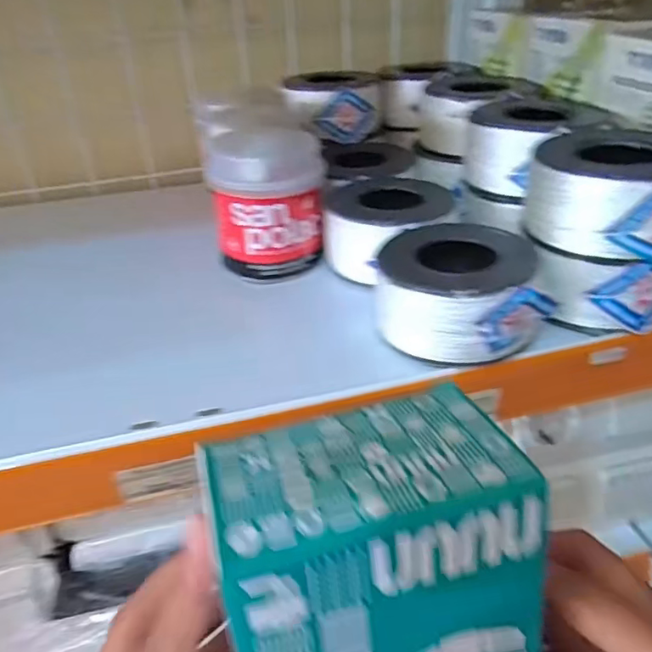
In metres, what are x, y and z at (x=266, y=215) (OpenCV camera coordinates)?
(-0.036, -0.068, 0.351)

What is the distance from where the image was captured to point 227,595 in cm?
12.8

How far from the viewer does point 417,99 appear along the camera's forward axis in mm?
458

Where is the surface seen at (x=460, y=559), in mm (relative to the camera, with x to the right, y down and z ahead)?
(34, 58, 143)

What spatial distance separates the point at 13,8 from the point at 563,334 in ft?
1.556

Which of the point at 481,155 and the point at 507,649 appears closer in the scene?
the point at 507,649

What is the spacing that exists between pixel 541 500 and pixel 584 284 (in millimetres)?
178

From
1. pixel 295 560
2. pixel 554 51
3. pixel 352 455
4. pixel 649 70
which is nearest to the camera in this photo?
pixel 295 560

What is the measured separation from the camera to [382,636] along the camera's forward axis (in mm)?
147

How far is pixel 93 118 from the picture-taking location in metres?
0.504

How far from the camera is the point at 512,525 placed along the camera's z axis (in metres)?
0.143

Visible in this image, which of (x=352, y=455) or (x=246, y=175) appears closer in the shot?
(x=352, y=455)

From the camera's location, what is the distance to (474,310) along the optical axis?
0.860 feet

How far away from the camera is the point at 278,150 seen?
0.343 m

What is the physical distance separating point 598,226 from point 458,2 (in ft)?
1.207

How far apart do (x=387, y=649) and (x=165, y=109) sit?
1.602 feet

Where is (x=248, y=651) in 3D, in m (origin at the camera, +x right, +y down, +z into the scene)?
(-0.018, 0.077, 0.136)

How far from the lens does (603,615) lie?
6.96 inches

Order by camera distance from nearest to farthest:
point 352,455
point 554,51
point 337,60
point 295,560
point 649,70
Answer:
point 295,560 < point 352,455 < point 649,70 < point 554,51 < point 337,60

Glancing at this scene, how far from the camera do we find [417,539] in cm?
13.8

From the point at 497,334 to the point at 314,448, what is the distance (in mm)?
145

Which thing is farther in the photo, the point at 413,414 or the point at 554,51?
the point at 554,51
